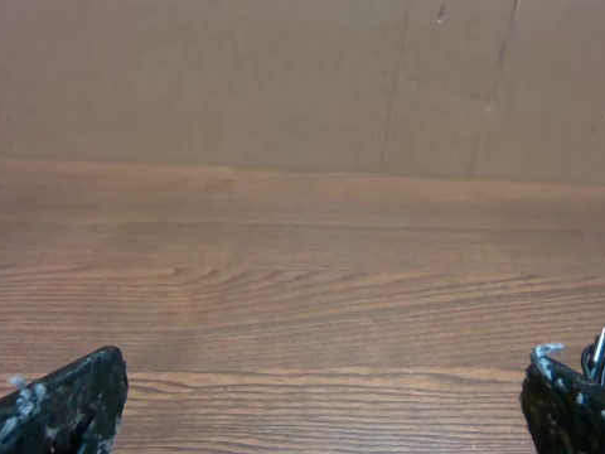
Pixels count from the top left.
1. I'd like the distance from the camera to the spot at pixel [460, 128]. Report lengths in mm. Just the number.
601
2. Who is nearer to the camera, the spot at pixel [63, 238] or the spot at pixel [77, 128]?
spot at pixel [63, 238]
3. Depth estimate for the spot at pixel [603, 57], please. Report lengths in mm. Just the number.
553
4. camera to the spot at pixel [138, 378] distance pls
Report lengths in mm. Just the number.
291
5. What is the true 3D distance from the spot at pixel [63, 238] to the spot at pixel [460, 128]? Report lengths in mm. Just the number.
536
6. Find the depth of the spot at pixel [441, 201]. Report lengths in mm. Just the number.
558
